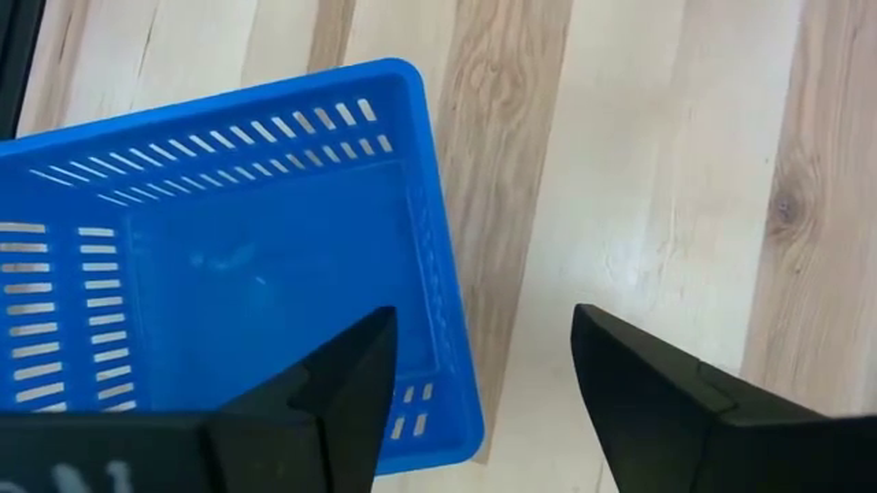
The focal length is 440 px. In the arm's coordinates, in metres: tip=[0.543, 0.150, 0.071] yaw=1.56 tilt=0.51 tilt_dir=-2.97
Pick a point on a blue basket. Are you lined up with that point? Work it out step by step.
Blue basket: at (206, 274)
Where the gripper would land: (487, 319)
Error right in the picture ≈ -0.117 m
Error up in the picture ≈ 0.018 m
Picture right, in the arm's axes = (cos(yaw), sin(yaw)) = (cos(1.56), sin(1.56)) = (0.011, 1.000)
Picture up, in the arm's axes = (-sin(yaw), cos(yaw)) = (-1.000, 0.011)
Move = error right × picture right + error up × picture up = -0.117 × (0.011, 1.000) + 0.018 × (-1.000, 0.011) = (-0.019, -0.117) m
New position = tip + move = (0.543, 0.150) + (-0.019, -0.117) = (0.524, 0.033) m
Distance to move = √((-0.019)² + (-0.117)²) = 0.119 m
Lined up (within 0.02 m)? 0.119 ≥ 0.02, so no
